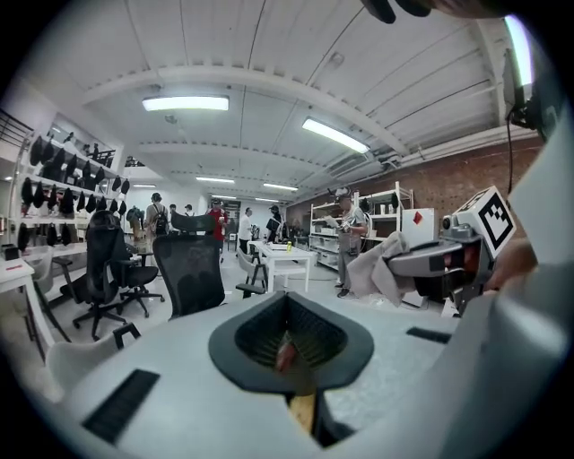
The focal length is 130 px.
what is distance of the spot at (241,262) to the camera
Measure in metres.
1.69 m
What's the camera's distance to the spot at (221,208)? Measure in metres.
2.82 m
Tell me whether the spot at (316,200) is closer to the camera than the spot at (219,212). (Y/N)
N
